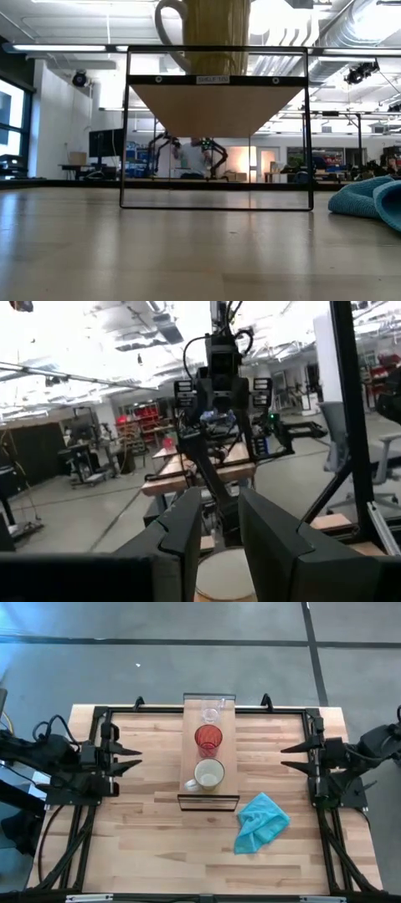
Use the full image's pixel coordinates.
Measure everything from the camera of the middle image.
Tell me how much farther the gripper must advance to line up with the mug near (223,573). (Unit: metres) 0.142m.
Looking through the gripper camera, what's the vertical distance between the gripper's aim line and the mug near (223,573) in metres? Down: 0.174m.
